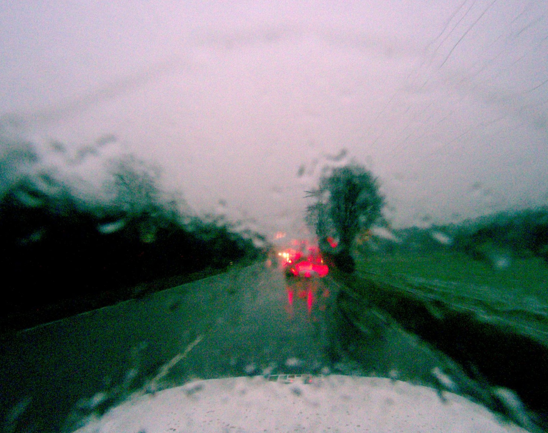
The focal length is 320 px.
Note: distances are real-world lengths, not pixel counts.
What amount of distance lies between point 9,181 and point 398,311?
14568mm

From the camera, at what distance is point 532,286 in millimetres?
24815

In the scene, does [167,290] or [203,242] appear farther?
[203,242]

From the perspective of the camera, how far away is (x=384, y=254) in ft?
49.1

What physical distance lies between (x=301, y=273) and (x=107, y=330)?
41.2 ft

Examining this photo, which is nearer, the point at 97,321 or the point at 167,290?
the point at 97,321

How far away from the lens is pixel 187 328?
258 inches

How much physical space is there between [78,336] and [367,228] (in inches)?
487

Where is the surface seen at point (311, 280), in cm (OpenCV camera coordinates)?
(217, 360, 1801)

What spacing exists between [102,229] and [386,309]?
16.2m

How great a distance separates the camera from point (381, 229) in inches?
595

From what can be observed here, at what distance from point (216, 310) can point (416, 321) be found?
16.8ft

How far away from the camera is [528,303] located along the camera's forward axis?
57.4ft

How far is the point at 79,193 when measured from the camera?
19077 mm

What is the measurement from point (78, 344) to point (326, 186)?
2895 cm

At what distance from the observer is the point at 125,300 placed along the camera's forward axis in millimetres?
11100

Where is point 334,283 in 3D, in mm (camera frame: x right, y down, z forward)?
(2989, 3229, 15184)

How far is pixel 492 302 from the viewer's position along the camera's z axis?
57.6 ft

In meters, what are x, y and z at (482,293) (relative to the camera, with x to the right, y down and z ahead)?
(14.92, 5.40, 21.71)

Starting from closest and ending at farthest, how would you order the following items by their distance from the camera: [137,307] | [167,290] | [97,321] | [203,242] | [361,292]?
[97,321] < [137,307] < [361,292] < [167,290] < [203,242]

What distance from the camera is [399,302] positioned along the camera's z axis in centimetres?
927

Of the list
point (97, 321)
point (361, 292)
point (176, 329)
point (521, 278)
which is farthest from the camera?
point (521, 278)
